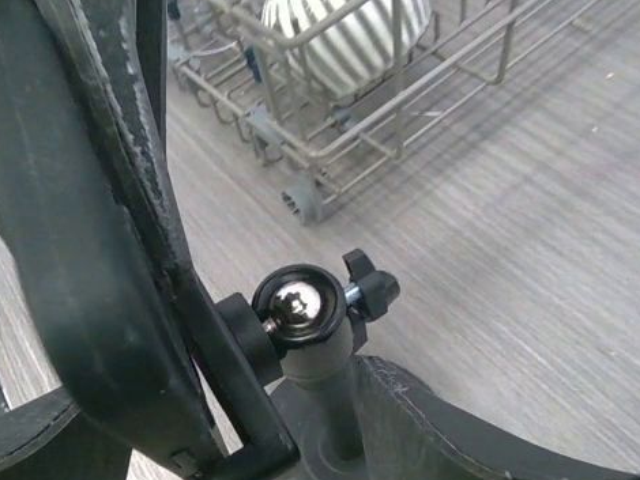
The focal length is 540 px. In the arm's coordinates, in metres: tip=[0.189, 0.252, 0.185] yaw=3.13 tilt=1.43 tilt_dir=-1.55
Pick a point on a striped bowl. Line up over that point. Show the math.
Striped bowl: at (350, 55)
Where the gripper would land: (246, 366)
Offset right in the picture ≈ 0.043 m
Offset up in the picture ≈ 0.226 m
Picture right, in the arm's axes = (cos(yaw), sin(yaw)) = (cos(3.13), sin(3.13)) = (-1.000, 0.012)
Picture up, in the arm's axes = (-sin(yaw), cos(yaw)) = (-0.012, -1.000)
Move = offset right × picture right + offset up × picture up = 0.043 × (-1.000, 0.012) + 0.226 × (-0.012, -1.000) = (-0.046, -0.225) m
New position = tip + move = (0.189, 0.252) + (-0.046, -0.225) = (0.143, 0.027) m
Length of the move = √((-0.046)² + (-0.225)²) = 0.230 m
Lined up before the move (within 0.02 m)? 0.230 ≥ 0.02, so no
